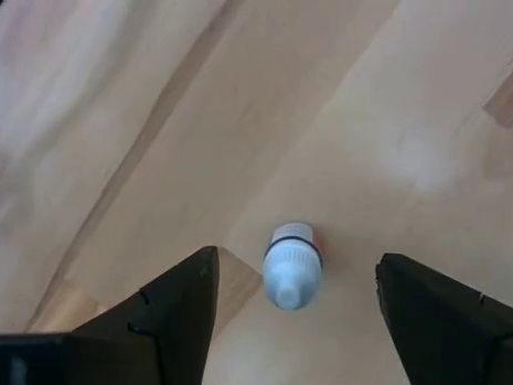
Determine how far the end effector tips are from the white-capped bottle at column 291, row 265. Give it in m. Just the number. 0.010
